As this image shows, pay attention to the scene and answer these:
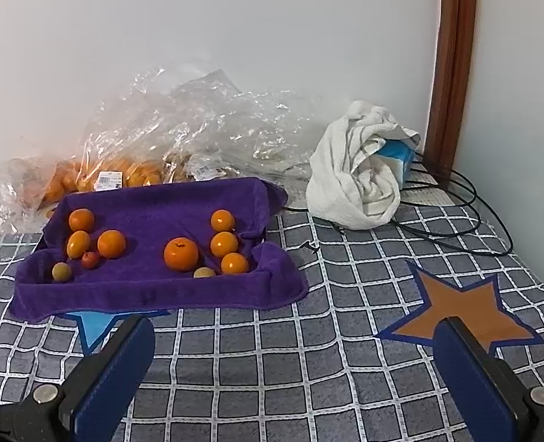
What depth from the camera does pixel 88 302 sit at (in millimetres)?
379

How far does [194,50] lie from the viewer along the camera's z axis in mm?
582

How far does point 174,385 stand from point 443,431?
0.254 metres

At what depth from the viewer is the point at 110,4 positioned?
509 mm

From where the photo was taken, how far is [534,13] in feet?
1.175

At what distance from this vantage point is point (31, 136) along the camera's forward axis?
622 mm

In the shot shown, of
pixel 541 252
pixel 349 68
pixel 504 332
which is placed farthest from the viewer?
pixel 349 68

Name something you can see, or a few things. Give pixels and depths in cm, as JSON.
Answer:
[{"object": "purple towel", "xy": [146, 290], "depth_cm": 38.1}, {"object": "white crumpled cloth", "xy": [357, 166], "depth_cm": 49.7}, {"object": "small yellowish fruit", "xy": [204, 272], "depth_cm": 41.2}]

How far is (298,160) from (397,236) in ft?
0.742

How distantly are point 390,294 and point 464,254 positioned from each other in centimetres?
14.3

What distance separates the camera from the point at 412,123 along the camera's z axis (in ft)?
2.294

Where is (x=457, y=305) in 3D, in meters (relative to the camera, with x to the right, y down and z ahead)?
(0.213, 0.099, 0.370)

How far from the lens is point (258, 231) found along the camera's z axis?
0.456 m

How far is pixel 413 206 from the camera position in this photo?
1.768 ft

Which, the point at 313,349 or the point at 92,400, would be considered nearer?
the point at 92,400

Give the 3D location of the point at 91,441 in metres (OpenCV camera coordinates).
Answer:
(-0.043, 0.052, 0.065)

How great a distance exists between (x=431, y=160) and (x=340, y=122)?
28.7cm

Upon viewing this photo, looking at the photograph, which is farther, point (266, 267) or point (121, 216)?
point (121, 216)
